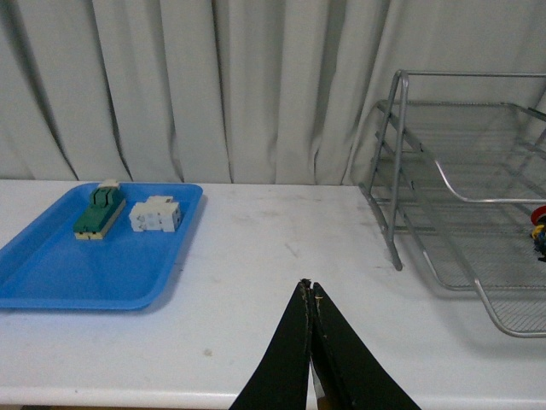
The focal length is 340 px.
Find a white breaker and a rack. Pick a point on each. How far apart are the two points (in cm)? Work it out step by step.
White breaker: at (154, 213), depth ≈ 57.7 cm
Rack: at (444, 179), depth ≈ 39.4 cm
Offset in the image plane ≈ 40.1 cm
Depth offset = 57.7 − 39.4 = 18.3 cm
Total distance = √(offset in the image plane² + depth offset²) = √(40.1² + 18.3²) = 44.1 cm
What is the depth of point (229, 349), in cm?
39.5
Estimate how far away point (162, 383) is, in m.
0.359
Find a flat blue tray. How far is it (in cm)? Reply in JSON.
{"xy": [51, 273], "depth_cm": 50.1}
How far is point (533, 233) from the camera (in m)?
0.409
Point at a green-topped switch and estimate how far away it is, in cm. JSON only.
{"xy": [100, 210], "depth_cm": 59.4}
